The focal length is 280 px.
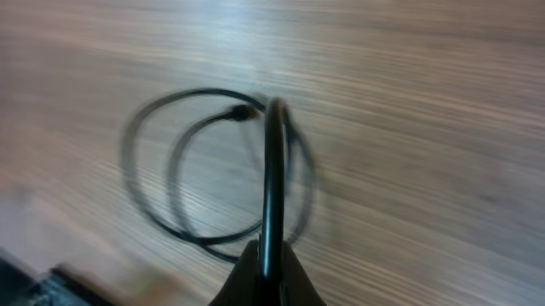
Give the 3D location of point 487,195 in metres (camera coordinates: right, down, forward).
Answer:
(0.150, 0.030, 0.189)

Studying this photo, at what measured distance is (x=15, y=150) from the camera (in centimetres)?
42.9

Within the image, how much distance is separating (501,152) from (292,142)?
14.6 centimetres

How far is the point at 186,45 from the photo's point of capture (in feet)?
0.862

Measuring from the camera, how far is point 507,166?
7.13 inches

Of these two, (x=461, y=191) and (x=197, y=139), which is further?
(x=197, y=139)

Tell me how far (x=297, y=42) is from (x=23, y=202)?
518 millimetres

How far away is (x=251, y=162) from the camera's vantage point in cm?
26.0

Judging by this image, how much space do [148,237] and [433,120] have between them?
0.330m

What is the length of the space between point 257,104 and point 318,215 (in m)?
0.111

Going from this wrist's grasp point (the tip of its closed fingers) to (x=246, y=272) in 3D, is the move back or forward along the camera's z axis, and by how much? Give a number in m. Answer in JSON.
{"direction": "back", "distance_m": 0.027}

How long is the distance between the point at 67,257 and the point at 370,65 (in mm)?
510

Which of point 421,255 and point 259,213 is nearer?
point 421,255

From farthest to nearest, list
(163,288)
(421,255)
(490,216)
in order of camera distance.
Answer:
(163,288)
(421,255)
(490,216)

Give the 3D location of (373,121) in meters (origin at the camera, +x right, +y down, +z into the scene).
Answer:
(0.079, -0.024, 0.209)

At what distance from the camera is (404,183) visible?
0.209 m

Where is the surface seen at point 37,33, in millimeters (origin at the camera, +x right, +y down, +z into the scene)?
(-298, -152, 350)

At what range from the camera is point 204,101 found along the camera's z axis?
0.267 m

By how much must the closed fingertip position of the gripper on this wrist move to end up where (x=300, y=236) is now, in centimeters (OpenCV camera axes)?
(2.8, 4.3, 16.0)

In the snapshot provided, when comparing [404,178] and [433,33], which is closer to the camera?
[433,33]

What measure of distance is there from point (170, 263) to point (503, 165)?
34.0cm

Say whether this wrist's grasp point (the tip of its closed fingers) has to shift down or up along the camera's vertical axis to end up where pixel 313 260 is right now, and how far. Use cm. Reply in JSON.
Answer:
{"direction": "down", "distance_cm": 6.5}

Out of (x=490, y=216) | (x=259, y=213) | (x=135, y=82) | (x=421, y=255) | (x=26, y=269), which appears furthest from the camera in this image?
(x=26, y=269)

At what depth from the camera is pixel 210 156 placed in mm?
277

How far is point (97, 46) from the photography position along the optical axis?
311mm

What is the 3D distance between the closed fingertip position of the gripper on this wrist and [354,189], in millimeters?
148

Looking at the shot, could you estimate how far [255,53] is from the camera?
236mm
